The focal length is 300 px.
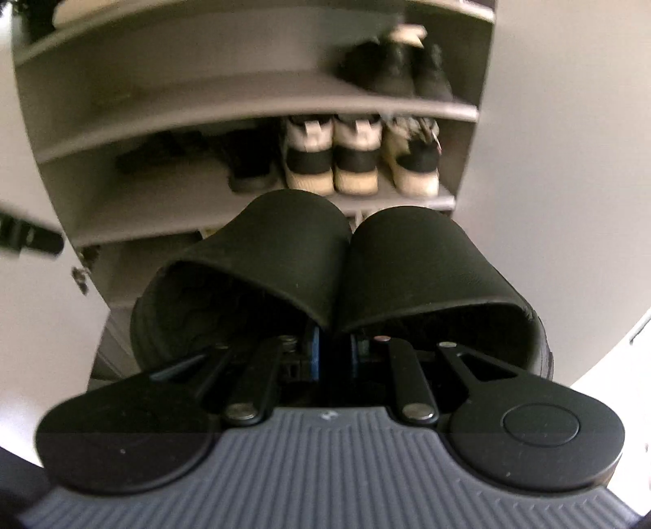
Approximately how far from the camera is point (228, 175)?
0.541m

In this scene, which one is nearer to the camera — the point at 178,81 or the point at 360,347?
the point at 360,347

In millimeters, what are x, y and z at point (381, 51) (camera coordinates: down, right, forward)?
(-306, 72, 364)

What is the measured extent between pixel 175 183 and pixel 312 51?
390 mm

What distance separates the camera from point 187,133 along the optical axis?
589mm

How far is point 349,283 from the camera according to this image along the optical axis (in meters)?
0.120

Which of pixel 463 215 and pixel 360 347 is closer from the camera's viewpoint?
pixel 360 347

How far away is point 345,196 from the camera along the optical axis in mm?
467

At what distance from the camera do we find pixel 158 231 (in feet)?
1.435

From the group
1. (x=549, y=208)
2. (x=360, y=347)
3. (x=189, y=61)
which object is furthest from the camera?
(x=189, y=61)

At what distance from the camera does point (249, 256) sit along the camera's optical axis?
0.343ft

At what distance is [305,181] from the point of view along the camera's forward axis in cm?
43.9

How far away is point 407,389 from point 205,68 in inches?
26.34

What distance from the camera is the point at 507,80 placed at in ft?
1.095

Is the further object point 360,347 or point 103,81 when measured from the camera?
point 103,81

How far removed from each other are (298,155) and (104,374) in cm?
60.7

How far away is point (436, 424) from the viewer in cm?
5.3

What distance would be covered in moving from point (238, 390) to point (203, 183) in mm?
547

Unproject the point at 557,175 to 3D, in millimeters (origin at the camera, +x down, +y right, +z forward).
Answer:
(-110, 294, 305)

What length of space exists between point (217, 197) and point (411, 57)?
0.392 meters

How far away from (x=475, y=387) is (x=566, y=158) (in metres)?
0.380

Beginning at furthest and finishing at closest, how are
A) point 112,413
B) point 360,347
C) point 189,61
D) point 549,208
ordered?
point 189,61 → point 549,208 → point 360,347 → point 112,413

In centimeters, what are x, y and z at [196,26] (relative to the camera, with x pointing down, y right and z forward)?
(-47.2, -27.5, 42.9)
